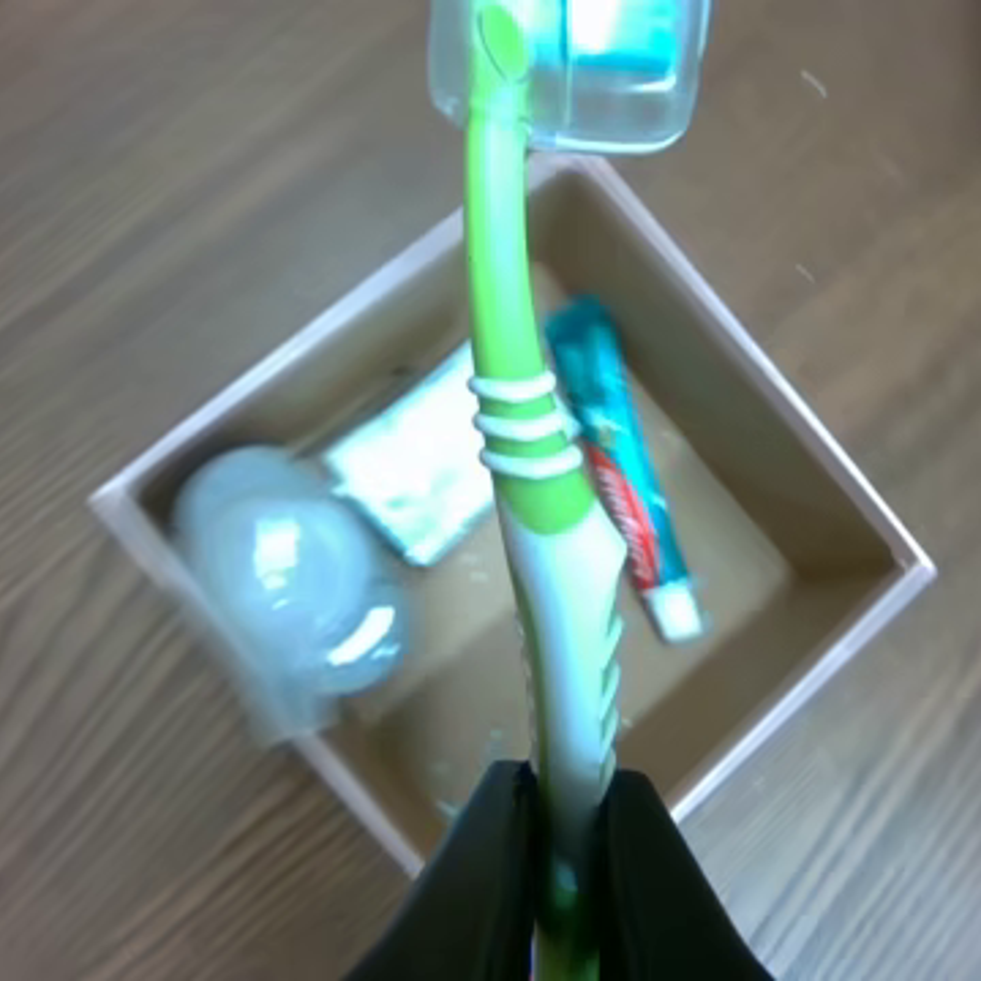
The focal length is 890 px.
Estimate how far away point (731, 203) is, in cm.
40.8
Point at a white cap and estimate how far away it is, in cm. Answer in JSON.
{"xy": [674, 609], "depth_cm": 36.6}
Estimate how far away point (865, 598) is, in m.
0.30
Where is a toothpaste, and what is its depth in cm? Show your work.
Location: (584, 339)
Endpoints: (569, 307), (680, 640)
Size in pixels = √((680 - 569)² + (640 - 307)²) = 351 px
Physical size ≈ 14.9 cm
Depth = focal length · physical size / size in pixels = 890 · 14.9 / 351 = 37.8 cm
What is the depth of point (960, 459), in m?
0.41
